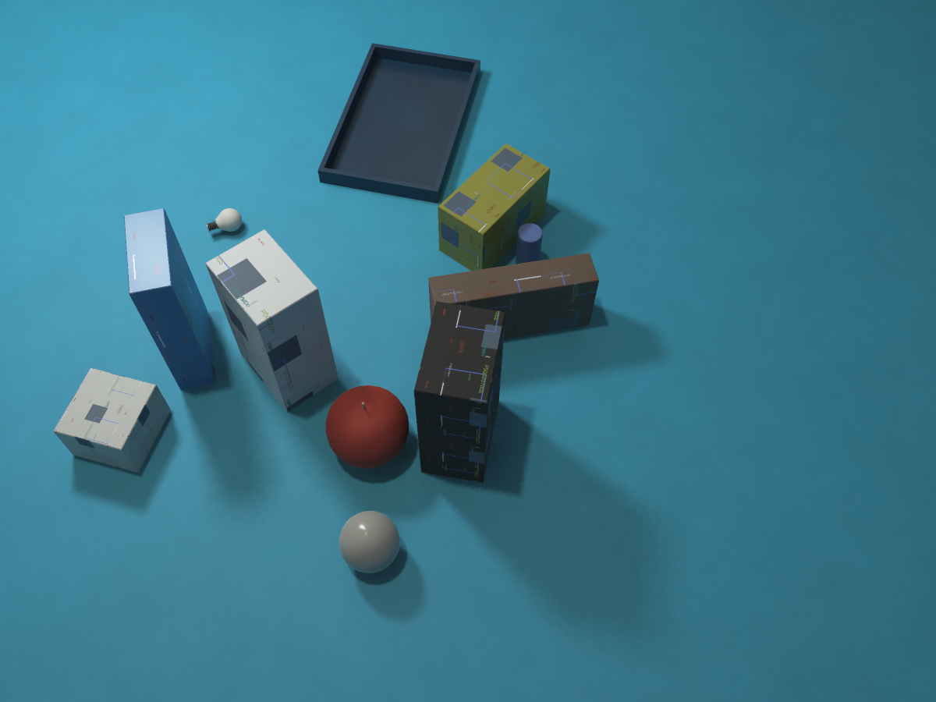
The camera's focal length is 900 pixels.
- depth of the bulb at pixel <226, 221>: 1046mm
- closest between the tray at pixel <401, 123> and the surface at <422, 431>: The surface at <422, 431>
- depth margin the surface at <279, 7> over the surface at <114, 441>: 427mm
- d(the tray at pixel <401, 123>, the bulb at pixel <226, 221>): 268mm
- lens-to-surface at <381, 141> distance: 1143mm
- lens-to-box at pixel <526, 293> distance: 922mm
- the surface at <215, 413> depth value: 938mm
- sensor-to-surface at <550, 249> distance: 1057mm
